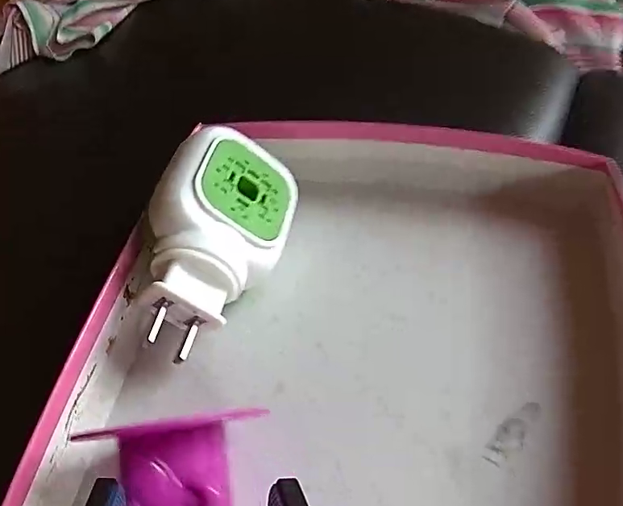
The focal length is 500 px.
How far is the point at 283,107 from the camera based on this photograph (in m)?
0.294

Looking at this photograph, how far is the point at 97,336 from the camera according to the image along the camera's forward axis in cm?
16.0

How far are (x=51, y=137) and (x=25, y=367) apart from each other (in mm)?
199

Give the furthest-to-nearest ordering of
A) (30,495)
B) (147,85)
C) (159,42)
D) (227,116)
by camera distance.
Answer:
1. (159,42)
2. (147,85)
3. (227,116)
4. (30,495)

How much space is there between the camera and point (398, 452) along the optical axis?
0.145 meters

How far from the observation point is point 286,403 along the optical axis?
0.525 feet

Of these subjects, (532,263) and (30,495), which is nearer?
(30,495)

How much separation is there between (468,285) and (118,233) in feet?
0.552

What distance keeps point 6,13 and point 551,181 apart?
1.742 ft

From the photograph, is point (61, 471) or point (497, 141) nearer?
point (61, 471)

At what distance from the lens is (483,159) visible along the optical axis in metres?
0.201

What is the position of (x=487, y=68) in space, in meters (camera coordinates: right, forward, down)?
(0.124, 0.310, -0.129)

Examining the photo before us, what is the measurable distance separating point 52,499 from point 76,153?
233 mm

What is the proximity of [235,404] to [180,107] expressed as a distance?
219 mm

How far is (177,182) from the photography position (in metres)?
0.165

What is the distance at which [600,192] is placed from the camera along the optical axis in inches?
7.22

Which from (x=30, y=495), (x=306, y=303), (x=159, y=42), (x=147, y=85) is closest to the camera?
(x=30, y=495)

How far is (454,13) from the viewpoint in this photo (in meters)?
0.375

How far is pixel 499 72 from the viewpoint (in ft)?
1.007

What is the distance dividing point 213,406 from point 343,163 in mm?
118

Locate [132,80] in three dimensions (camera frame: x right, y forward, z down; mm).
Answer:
(-130, 353, -140)

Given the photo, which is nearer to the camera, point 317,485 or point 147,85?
point 317,485

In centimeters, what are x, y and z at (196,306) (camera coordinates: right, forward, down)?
(-3.7, 15.6, 1.7)
